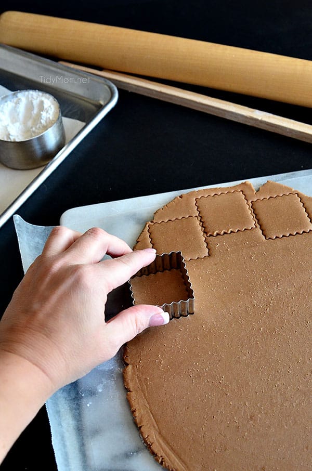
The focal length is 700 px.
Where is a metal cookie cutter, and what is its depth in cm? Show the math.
Location: (170, 265)
Endpoints: (156, 254), (186, 315)
Apparent size = √((186 - 156)² + (315 - 254)²) = 68 px
Physical size ≈ 5.6 cm
Depth = focal length × physical size / apparent size = 700 × 5.6 / 68 = 57.6 cm
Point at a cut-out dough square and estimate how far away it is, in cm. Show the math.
Location: (179, 237)
Endpoints: (148, 231), (206, 244)
Apparent size = √((206 - 148)² + (244 - 231)²) = 59 px
Physical size ≈ 5.2 cm
Depth = focal length × physical size / apparent size = 700 × 5.2 / 59 = 61.7 cm
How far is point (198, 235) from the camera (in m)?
0.612
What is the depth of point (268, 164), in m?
0.691
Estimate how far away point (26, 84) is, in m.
0.798
